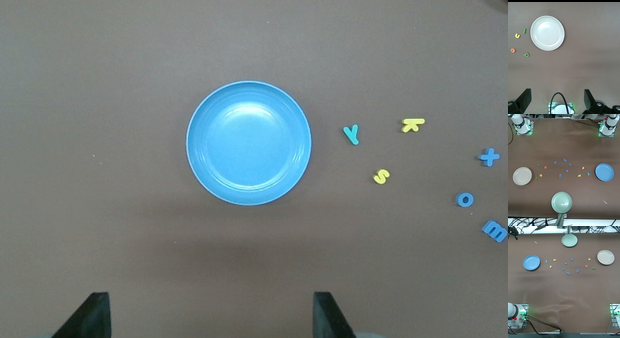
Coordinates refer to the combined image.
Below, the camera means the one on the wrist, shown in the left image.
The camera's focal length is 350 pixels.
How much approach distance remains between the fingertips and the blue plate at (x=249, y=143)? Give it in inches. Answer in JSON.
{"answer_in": 16.0}
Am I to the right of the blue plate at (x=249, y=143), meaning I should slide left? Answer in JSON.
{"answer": false}
